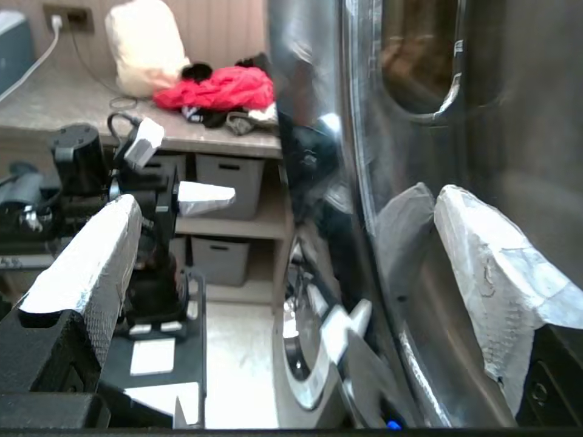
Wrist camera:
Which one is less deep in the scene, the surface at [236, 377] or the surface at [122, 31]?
the surface at [122, 31]
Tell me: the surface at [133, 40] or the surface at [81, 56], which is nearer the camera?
the surface at [133, 40]
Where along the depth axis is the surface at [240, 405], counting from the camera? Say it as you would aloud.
one hundred twenty-eight centimetres
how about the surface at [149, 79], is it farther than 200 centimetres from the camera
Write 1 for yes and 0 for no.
0
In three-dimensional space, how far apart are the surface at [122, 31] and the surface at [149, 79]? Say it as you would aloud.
fifteen centimetres
